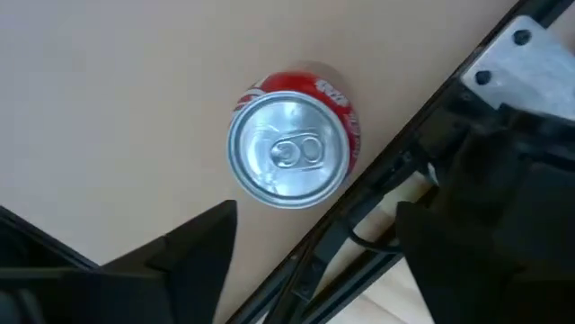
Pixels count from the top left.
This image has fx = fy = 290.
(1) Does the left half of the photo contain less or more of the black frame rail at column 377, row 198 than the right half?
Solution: Less
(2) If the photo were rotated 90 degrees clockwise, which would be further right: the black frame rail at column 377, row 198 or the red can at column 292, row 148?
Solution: The red can
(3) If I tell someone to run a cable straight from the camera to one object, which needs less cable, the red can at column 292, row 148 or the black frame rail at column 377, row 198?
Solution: The red can
